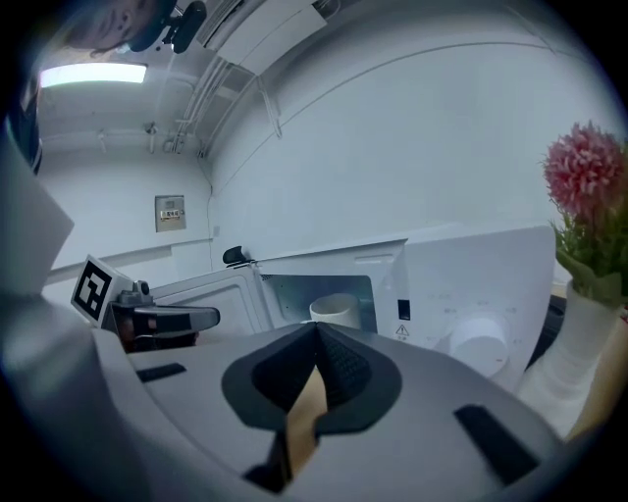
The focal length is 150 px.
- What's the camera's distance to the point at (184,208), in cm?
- That's 188.6 centimetres.
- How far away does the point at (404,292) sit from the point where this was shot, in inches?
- Maybe 4.9 inches.
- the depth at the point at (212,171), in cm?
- Looks like 211.4 centimetres.
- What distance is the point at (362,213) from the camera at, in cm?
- 89.9 centimetres, roughly.
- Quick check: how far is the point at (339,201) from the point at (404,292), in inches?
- About 36.6 inches.
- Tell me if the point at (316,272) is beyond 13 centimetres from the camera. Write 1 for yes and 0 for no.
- 1
